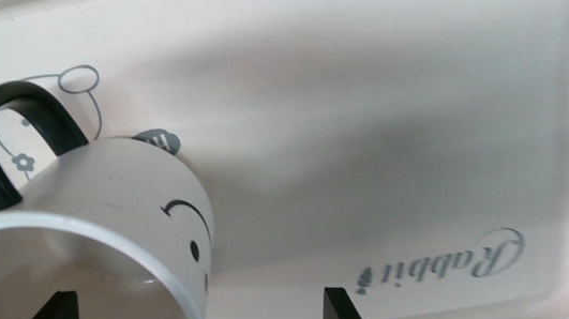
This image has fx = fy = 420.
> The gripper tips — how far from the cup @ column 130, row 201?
Approximately 5.7 cm
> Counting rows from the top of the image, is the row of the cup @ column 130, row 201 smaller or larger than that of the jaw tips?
Smaller
